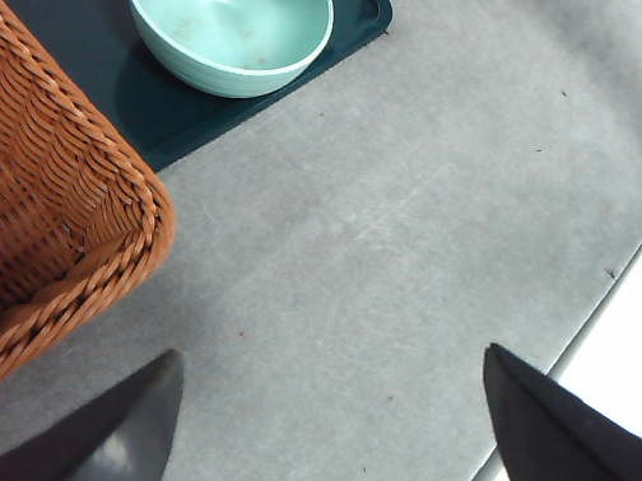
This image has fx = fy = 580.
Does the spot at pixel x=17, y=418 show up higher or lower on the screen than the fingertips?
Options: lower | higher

lower

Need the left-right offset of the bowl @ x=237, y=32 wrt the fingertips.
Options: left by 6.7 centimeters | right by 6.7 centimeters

left by 6.7 centimeters

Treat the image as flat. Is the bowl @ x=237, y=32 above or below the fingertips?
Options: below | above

above

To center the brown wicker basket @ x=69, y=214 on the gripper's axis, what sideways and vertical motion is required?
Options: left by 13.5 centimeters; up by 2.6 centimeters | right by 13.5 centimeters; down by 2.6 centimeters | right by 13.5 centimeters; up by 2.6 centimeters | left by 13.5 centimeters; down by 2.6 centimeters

left by 13.5 centimeters; down by 2.6 centimeters

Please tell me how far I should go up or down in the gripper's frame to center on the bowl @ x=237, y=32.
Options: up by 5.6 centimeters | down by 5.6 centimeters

up by 5.6 centimeters

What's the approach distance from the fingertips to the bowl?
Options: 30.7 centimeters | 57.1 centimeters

30.7 centimeters

